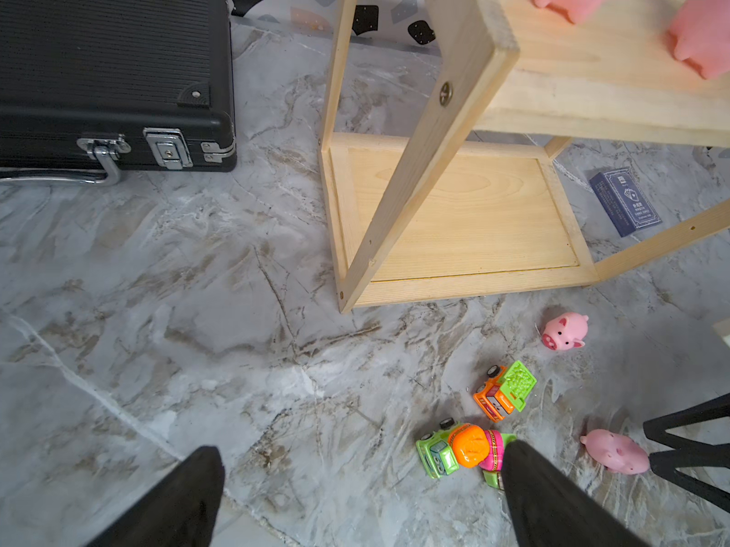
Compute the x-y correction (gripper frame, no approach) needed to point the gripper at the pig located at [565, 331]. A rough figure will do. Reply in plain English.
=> You'd move 207 millimetres to the right and 92 millimetres down.
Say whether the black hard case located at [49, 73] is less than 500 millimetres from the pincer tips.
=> yep
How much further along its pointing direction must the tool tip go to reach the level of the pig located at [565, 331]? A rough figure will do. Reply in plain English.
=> Looks like 194 millimetres.
